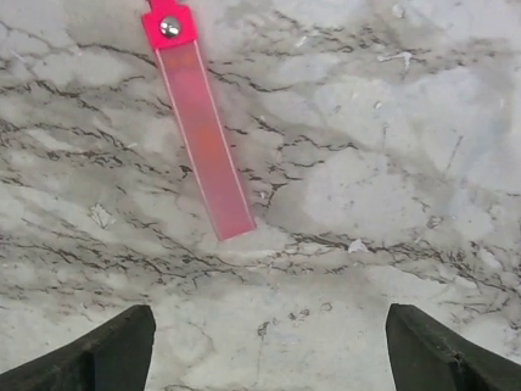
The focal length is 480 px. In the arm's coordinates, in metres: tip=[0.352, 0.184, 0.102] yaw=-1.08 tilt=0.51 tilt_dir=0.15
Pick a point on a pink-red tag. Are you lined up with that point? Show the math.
Pink-red tag: pixel (180, 62)
Going straight down, the gripper lands at: (240, 223)
Error right in the picture ≈ -0.021 m
Error up in the picture ≈ 0.070 m
Picture right, in the arm's axes = (cos(yaw), sin(yaw)) = (cos(-1.08), sin(-1.08)) = (0.471, -0.882)
Picture up, in the arm's axes = (-sin(yaw), cos(yaw)) = (0.882, 0.471)
Move = error right × picture right + error up × picture up = -0.021 × (0.471, -0.882) + 0.070 × (0.882, 0.471) = (0.052, 0.051) m
Goal = tip + move = (0.352, 0.184) + (0.052, 0.051) = (0.404, 0.235) m
Length of the move = √(0.052² + 0.051²) = 0.073 m
Lined up (within 0.02 m)? 0.073 ≥ 0.02, so no
